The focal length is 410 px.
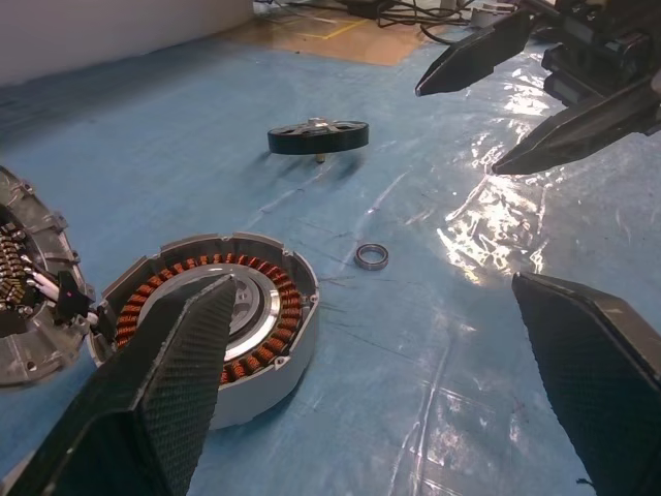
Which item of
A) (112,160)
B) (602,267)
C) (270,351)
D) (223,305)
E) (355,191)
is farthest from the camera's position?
(112,160)

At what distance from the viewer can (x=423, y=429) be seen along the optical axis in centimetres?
15.5

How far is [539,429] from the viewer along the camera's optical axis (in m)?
0.155

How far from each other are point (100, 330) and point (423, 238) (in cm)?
17.7

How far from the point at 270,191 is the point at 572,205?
211 millimetres

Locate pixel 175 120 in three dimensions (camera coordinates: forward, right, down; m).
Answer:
(0.395, -0.151, -0.126)

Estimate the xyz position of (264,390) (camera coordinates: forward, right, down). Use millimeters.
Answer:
(143, -23, 49)

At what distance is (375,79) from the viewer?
1.676ft

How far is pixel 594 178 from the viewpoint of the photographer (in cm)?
31.1

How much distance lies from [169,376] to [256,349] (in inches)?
3.36

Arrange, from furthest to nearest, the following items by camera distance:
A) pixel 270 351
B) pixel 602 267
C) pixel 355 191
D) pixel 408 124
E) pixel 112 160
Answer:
pixel 408 124
pixel 112 160
pixel 355 191
pixel 602 267
pixel 270 351

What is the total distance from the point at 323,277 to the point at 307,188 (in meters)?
0.095

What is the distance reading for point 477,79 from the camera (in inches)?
8.67

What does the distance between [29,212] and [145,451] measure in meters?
0.125

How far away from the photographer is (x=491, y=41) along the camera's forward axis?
21.0 cm

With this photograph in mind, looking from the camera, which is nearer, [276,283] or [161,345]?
[161,345]

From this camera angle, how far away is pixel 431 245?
0.244 meters

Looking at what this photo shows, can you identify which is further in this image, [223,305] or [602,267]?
[602,267]

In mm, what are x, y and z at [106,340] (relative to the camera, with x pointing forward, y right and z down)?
(153, -84, 34)

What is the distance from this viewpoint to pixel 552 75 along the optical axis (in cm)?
23.0

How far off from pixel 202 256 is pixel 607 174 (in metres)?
0.311

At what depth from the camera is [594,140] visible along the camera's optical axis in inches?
6.94

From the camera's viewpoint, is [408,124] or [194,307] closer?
[194,307]
